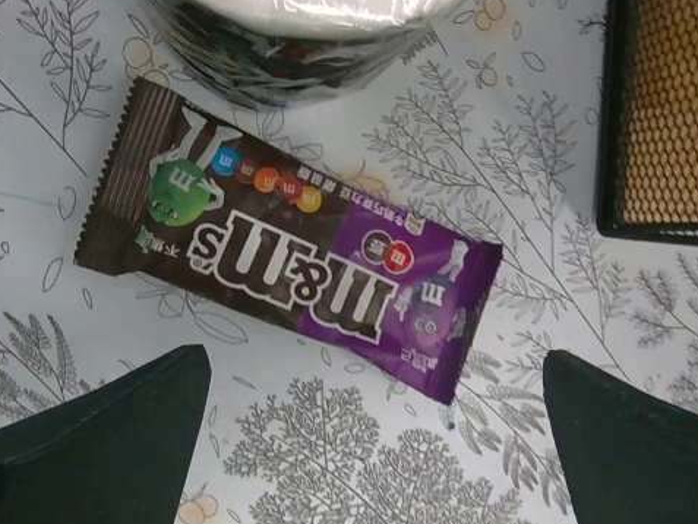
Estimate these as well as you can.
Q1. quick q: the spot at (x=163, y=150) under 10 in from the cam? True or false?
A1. True.

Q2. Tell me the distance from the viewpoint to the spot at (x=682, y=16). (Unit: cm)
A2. About 17.9 cm.

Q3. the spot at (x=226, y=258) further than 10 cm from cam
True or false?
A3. True.

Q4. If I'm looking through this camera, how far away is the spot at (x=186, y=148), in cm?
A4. About 18.9 cm.

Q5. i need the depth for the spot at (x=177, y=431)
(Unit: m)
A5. About 0.130 m.

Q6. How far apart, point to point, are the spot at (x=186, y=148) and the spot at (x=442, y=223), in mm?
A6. About 95 mm.

